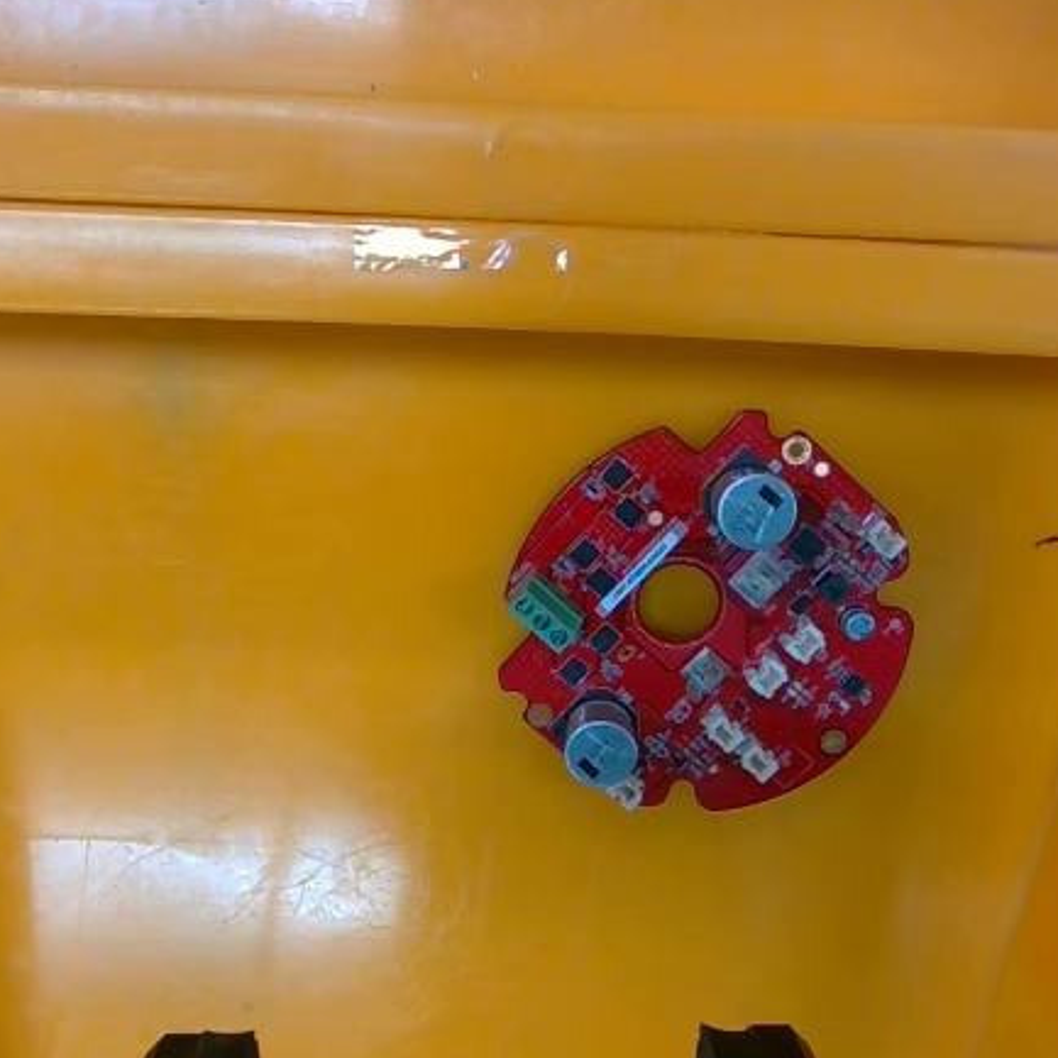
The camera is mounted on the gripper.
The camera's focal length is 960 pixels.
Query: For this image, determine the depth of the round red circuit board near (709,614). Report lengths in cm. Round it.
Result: 23
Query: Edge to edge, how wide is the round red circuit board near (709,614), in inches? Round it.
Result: 3
